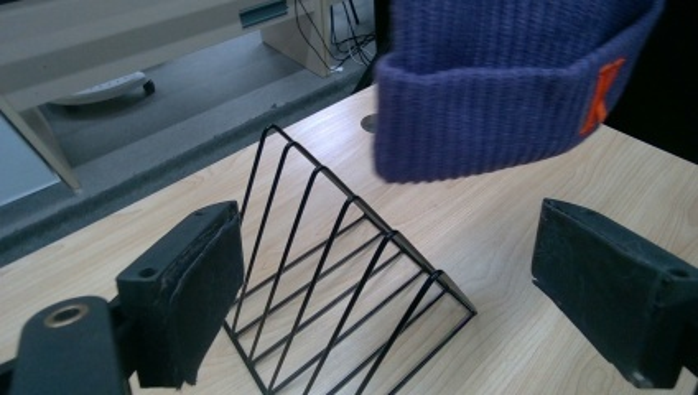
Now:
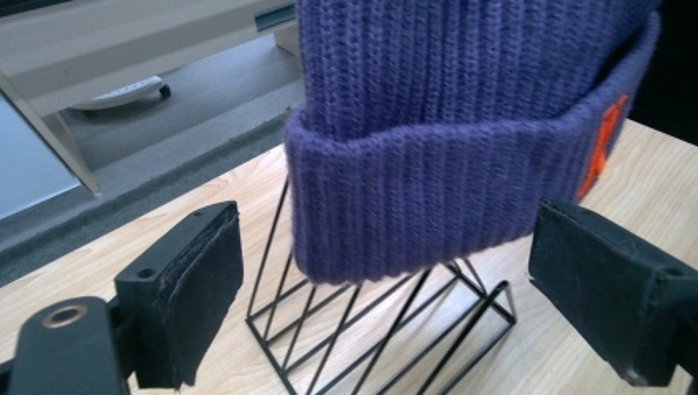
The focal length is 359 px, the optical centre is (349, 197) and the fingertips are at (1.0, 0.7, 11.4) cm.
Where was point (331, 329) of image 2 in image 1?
[290, 326]
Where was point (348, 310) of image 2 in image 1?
[302, 310]
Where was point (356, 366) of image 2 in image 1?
[312, 362]
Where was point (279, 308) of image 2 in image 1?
[245, 304]
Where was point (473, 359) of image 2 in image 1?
[433, 348]
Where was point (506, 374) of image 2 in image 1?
[464, 362]
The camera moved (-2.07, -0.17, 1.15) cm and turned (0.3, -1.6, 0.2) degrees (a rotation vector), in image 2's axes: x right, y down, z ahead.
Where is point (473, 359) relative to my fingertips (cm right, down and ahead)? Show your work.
In image 1: (433, 348)
Lens distortion: small
With the camera's turn undone = (433, 348) rotated by (-0.3, 1.6, -0.2) degrees = (444, 351)
Parallax in x = 444 - 473 = -29 px
Pixels from centre = 444 - 349 = 95 px
Depth = (focal length * move right - pixels from centre * move ahead) / parallax = (359 * (-2.07) - 95 * 1.15) / (-29) = (-743.13 - 109.25) / (-29) = -852.38 / (-29) = 29.4 cm
Right of the camera = (x - centre x) * depth / focal length = (473 - 349) * 29.4 / 359 = 10.2 cm
Down from the camera = (y - centre y) * depth / focal length = (359 - 197) * 29.4 / 359 = 13.3 cm
From the fingertips = (right, down, depth) - fingertips = (10.2, 13.3, 29.4) - (1.0, 0.7, 11.4) = (9.2, 12.6, 18.0) cm
Would the fingertips close on that exact spot? no
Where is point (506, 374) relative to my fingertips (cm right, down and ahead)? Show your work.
In image 1: (464, 362)
Lens distortion: small
With the camera's turn undone = (464, 362) rotated by (-0.3, 1.6, -0.2) degrees = (476, 365)
Parallax in x = 476 - 506 = -30 px
Pixels from centre = 476 - 349 = 127 px
Depth = (focal length * move right - pixels from centre * move ahead) / parallax = (359 * (-2.07) - 127 * 1.15) / (-30) = (-743.13 - 146.05) / (-30) = -889.18 / (-30) = 29.6 cm
Right of the camera ≈ 13.1 cm
Down from the camera ≈ 14.7 cm
From the fingertips = (right, down, depth) - fingertips = (13.1, 14.7, 29.6) - (1.0, 0.7, 11.4) = (12.1, 14.0, 18.2) cm
Would the fingertips close on that exact spot? no
